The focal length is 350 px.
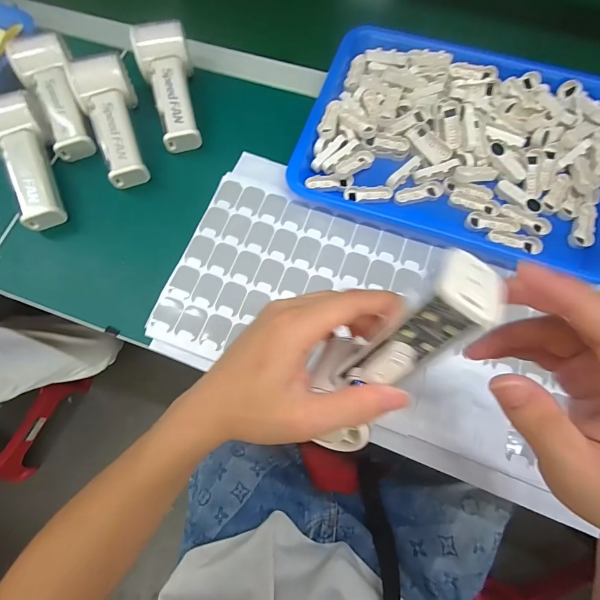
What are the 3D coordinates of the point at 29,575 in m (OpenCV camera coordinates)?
(-0.173, 0.176, 0.215)

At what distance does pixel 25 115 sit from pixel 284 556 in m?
0.564

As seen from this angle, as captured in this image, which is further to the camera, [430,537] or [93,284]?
[430,537]

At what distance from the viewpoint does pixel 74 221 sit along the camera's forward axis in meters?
0.386

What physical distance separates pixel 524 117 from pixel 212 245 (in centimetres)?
36.4

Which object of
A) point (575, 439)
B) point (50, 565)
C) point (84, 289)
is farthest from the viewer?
point (84, 289)

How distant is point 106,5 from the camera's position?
1097mm

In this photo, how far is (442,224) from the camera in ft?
1.238

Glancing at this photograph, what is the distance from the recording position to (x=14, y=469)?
864mm

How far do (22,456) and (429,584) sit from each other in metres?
0.989

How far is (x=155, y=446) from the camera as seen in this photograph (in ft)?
0.686

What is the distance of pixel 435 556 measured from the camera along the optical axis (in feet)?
1.358

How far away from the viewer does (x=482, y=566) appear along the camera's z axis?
418 mm

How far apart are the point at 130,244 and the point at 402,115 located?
333mm

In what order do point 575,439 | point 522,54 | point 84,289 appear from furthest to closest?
point 522,54, point 84,289, point 575,439

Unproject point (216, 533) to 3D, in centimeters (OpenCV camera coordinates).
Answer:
(-10.6, 29.4, 43.6)

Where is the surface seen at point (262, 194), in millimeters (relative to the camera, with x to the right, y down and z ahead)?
(-42, -117, 386)

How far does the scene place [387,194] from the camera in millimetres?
384

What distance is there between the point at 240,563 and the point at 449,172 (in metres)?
0.494

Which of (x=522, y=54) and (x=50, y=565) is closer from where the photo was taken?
(x=50, y=565)

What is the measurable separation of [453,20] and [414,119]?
966 millimetres

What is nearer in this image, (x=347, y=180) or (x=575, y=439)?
(x=575, y=439)

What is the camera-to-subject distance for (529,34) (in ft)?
3.009
